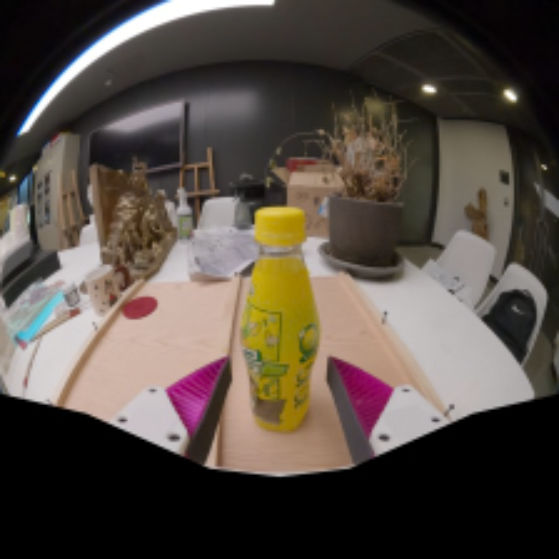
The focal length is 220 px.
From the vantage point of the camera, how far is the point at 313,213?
856mm

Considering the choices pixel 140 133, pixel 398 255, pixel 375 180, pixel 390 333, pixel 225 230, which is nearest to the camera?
pixel 390 333

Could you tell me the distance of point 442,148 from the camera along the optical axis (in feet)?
8.128

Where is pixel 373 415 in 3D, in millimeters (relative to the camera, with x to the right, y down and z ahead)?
(45, 67, 84)

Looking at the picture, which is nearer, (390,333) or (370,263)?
(390,333)

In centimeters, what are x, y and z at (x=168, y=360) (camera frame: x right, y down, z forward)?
(-17.4, 12.8, 29.2)

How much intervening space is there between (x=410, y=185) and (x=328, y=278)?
10.783ft

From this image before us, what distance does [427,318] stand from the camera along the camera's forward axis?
385 mm

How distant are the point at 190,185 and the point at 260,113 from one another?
3.913 feet

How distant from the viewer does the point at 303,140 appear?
2.206 meters

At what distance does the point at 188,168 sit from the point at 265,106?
3.864ft

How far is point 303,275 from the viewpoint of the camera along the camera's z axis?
0.141m

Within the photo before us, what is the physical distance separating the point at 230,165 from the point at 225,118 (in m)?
0.623

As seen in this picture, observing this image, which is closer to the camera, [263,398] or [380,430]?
[380,430]

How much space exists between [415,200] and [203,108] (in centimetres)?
334.8

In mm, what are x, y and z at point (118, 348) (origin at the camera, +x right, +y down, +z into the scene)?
(-291, 125, 296)

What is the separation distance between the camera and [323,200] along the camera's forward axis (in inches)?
32.28

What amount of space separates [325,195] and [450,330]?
0.663 meters

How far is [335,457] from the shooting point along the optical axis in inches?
6.41

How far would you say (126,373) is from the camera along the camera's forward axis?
0.826 ft

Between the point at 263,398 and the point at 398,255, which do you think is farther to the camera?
the point at 398,255

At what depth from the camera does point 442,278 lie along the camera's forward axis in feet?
3.507

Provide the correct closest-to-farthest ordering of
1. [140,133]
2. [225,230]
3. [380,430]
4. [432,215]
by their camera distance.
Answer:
[380,430], [225,230], [140,133], [432,215]
